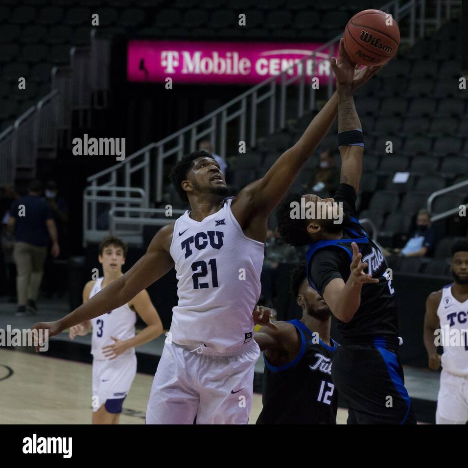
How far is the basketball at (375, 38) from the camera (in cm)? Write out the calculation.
Edges: (342, 38), (400, 38)
Real size: about 25.0 cm
Apparent size = 400 - 342 = 58 px
Focal length: about 980 px
Distance = focal length * real size / apparent size = 980 * 25.0 / 58 = 422.4 cm
